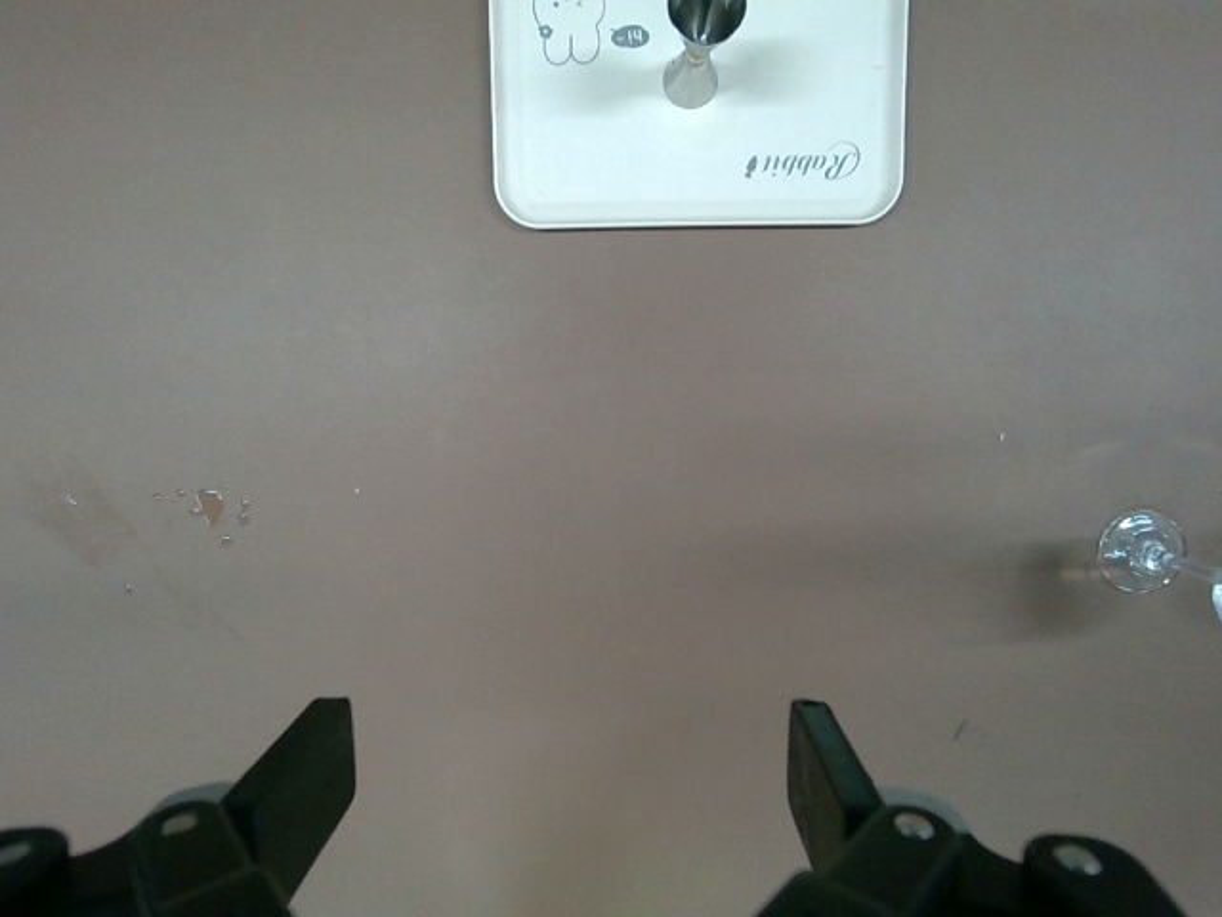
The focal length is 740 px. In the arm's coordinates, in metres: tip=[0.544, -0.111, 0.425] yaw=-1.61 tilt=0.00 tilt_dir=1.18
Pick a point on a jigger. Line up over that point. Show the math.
Jigger: pixel (707, 37)
Spot straight below the gripper: (607, 498)
Offset right in the picture ≈ 0.070 m
Offset up in the picture ≈ 0.299 m
Picture right, in the arm's axes = (cos(yaw), sin(yaw)) = (cos(-1.61), sin(-1.61)) = (-0.039, -0.999)
Picture up, in the arm's axes = (-sin(yaw), cos(yaw)) = (0.999, -0.039)
Move = offset right × picture right + offset up × picture up = 0.070 × (-0.039, -0.999) + 0.299 × (0.999, -0.039) = (0.296, -0.082) m
Goal = tip + move = (0.544, -0.111) + (0.296, -0.082) = (0.840, -0.193) m
Distance to move = √(0.296² + (-0.082)²) = 0.307 m
Lined up before moving (within 0.02 m)? 0.307 ≥ 0.02, so no
